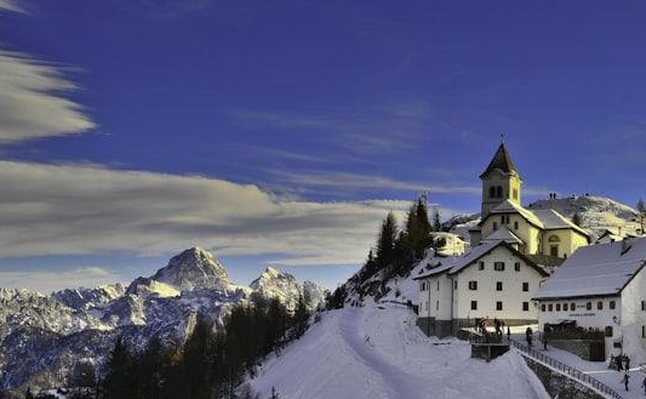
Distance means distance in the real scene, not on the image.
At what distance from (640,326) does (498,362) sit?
1296 centimetres

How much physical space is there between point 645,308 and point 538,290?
1433 cm

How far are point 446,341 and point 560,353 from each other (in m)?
17.0

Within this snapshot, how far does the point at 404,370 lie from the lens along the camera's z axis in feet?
251

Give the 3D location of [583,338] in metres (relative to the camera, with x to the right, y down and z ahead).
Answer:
(21.95, 11.80, 62.23)

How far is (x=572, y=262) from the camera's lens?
2955 inches

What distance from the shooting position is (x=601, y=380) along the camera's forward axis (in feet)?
171

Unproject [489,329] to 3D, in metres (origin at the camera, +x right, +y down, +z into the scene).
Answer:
(16.65, 13.07, 75.13)

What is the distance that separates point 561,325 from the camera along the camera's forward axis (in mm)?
66061

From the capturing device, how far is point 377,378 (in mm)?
73368

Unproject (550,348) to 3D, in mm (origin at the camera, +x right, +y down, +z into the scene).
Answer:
(19203, 12632, 62535)

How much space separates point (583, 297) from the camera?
219 feet

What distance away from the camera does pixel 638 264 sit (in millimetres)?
63562

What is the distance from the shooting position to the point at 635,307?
62229 mm

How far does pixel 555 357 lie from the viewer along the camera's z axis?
59596mm
